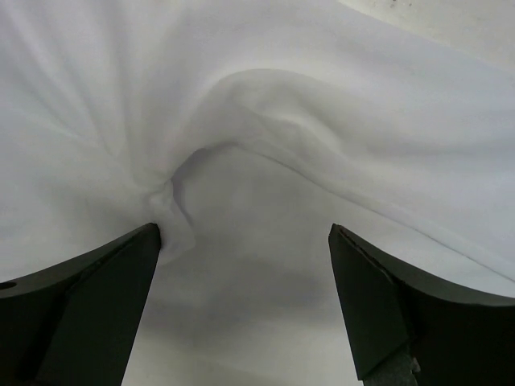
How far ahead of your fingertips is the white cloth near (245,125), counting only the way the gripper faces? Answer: 1.7 in
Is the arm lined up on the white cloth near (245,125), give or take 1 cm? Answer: no
